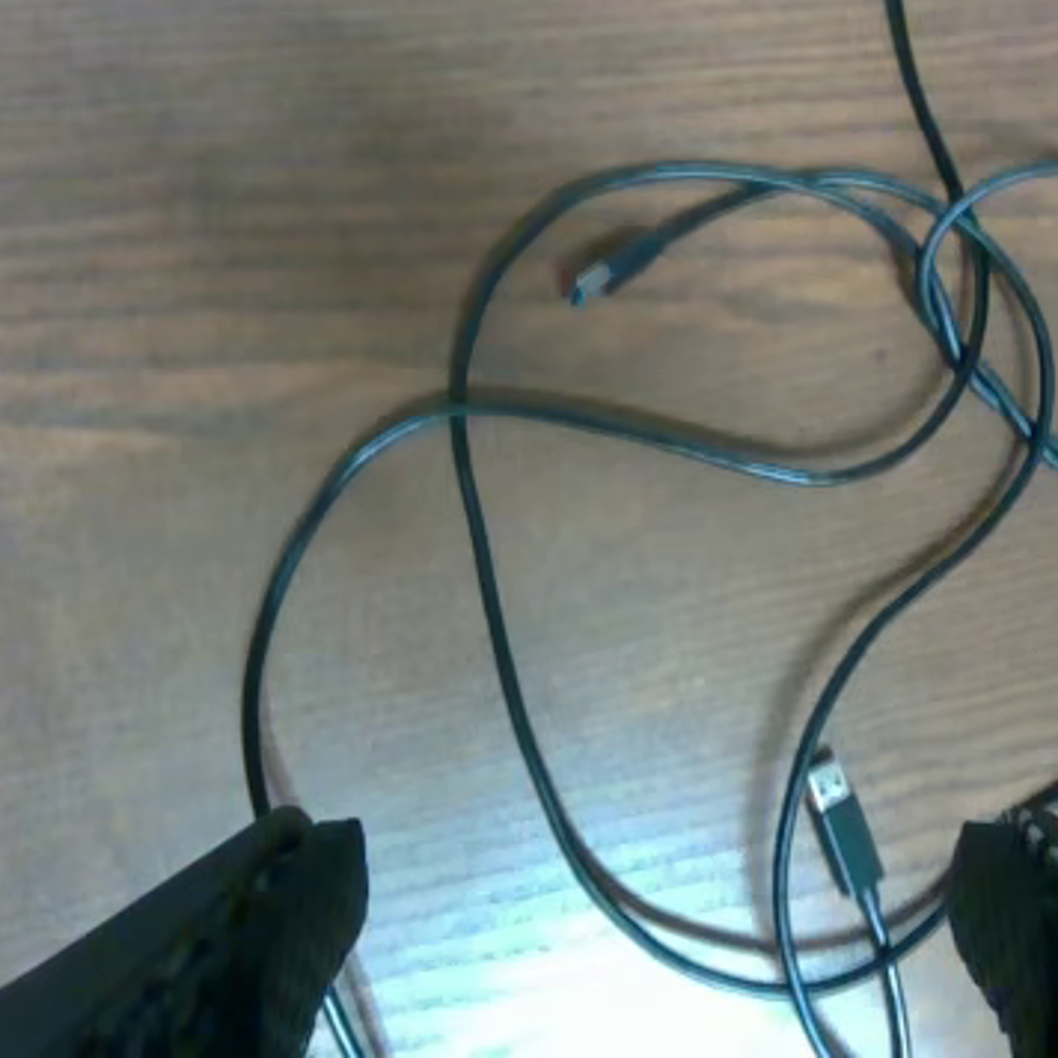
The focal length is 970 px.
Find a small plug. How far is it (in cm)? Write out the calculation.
Location: (845, 833)
Edge pixels: (818, 755), (865, 899)
Size in pixels = sqrt((865 - 818)**2 + (899 - 755)**2) = 151 px
True size ~ 4.5 cm
Depth = focal length * true size / size in pixels = 970 * 4.5 / 151 = 28.9 cm
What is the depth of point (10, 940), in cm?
24.8
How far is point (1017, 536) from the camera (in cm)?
31.8
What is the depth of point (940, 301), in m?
0.318
